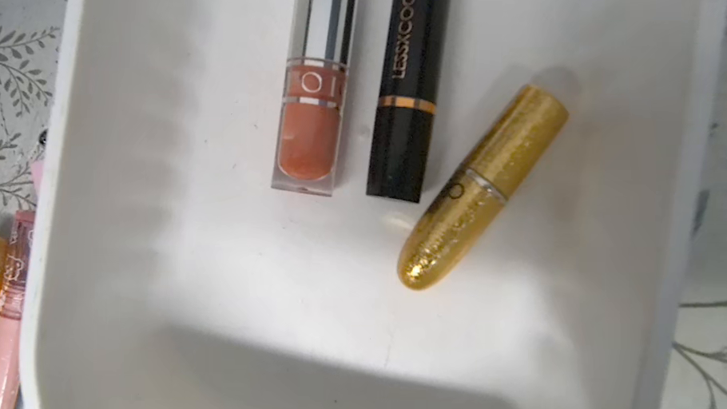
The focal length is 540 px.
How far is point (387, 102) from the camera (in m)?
0.19
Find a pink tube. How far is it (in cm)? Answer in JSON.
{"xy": [1, 376], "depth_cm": 22.0}
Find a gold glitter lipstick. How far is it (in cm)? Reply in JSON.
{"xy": [491, 172], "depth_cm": 18.0}
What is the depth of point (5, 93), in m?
0.24
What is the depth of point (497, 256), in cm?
19.3
